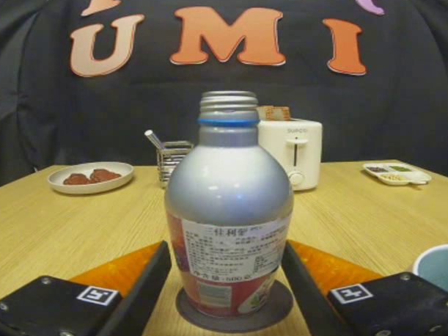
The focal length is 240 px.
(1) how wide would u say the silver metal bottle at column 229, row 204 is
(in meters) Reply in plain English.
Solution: In reality, the silver metal bottle at column 229, row 204 is 0.061m wide.
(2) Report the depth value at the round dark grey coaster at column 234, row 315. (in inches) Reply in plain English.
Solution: Seen from the camera, the round dark grey coaster at column 234, row 315 lies at a depth of 5.1in.
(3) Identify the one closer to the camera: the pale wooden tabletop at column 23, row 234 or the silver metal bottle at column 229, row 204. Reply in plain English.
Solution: The nearer to the camera, of the pale wooden tabletop at column 23, row 234 and the silver metal bottle at column 229, row 204, is the silver metal bottle.
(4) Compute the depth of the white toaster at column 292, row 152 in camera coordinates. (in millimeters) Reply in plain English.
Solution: The camera is separated from the white toaster at column 292, row 152 by 368mm.
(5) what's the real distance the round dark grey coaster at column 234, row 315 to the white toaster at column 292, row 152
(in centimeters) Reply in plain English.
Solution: The vector from the round dark grey coaster at column 234, row 315 to the white toaster at column 292, row 152 has a length of 29.6cm.
